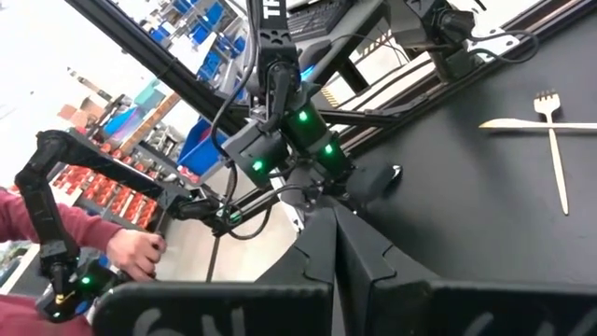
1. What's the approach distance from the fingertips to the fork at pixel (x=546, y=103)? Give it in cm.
~29.3cm.
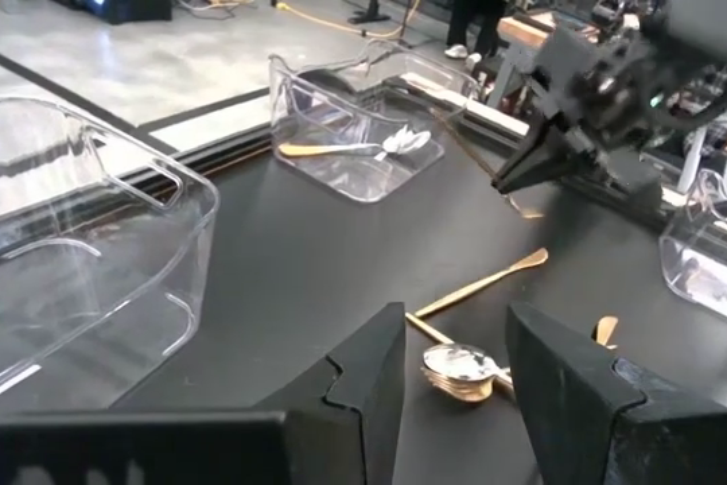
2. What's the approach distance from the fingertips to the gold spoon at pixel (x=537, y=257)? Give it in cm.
~36.5cm.
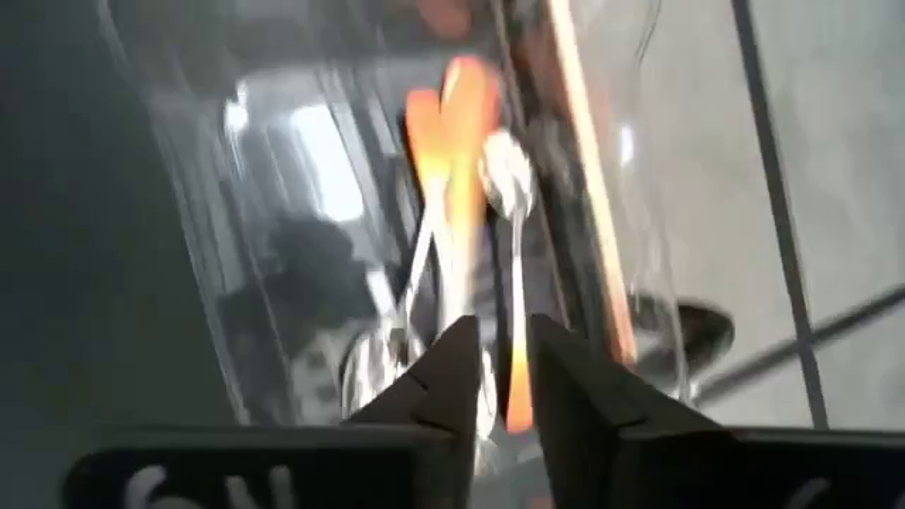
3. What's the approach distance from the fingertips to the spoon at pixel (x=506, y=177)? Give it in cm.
~15.1cm.
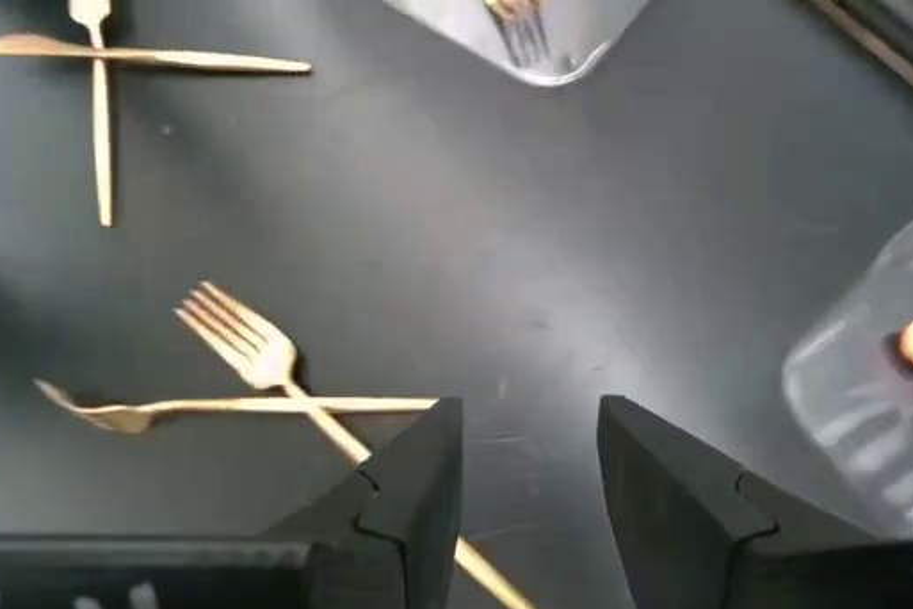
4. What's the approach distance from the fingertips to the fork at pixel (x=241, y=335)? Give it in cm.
~18.3cm.
